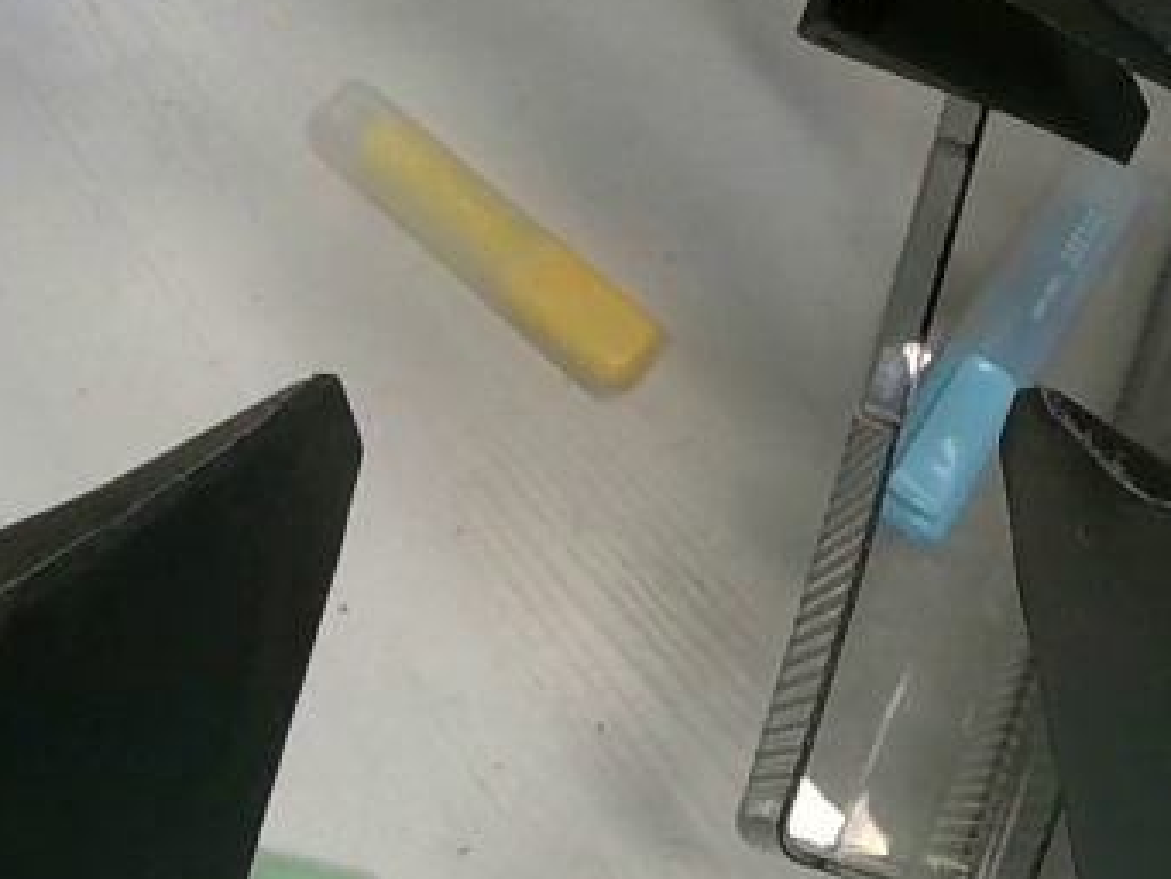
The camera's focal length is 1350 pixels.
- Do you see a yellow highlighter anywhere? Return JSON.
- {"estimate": true}
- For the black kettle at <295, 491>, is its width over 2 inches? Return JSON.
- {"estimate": null}
